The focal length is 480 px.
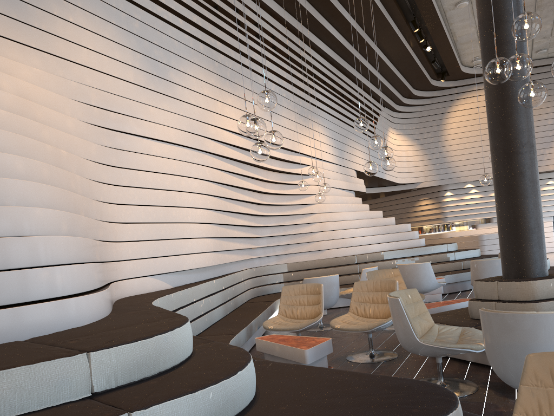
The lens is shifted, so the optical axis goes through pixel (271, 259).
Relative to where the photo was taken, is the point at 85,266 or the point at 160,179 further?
the point at 160,179

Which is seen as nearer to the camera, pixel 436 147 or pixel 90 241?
pixel 90 241

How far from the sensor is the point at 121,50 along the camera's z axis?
4790 millimetres

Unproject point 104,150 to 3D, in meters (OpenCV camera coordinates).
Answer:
(-1.55, -1.01, 4.43)

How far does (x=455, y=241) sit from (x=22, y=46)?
15.2 metres

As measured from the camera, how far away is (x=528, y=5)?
433 inches

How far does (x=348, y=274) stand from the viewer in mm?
9242

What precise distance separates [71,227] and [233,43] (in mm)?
4631

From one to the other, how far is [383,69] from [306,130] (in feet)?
16.4

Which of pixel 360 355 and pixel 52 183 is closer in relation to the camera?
pixel 52 183

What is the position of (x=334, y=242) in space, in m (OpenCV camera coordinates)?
(1.25, -0.34, 9.41)

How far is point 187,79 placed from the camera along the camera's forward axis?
574cm

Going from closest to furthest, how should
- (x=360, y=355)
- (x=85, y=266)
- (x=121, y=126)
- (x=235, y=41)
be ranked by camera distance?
(x=85, y=266) < (x=121, y=126) < (x=360, y=355) < (x=235, y=41)

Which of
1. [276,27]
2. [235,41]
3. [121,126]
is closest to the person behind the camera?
[121,126]

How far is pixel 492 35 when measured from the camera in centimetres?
425

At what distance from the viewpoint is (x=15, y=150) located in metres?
3.12

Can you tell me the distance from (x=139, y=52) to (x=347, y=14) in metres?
5.96

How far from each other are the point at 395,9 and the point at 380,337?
765cm

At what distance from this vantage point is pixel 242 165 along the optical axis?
7.03 metres

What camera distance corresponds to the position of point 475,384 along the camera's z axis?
12.1ft

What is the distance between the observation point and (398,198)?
1776cm

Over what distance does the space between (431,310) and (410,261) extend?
14.6 ft

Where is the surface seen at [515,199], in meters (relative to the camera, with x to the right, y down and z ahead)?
(2.17, -0.53, 4.24)
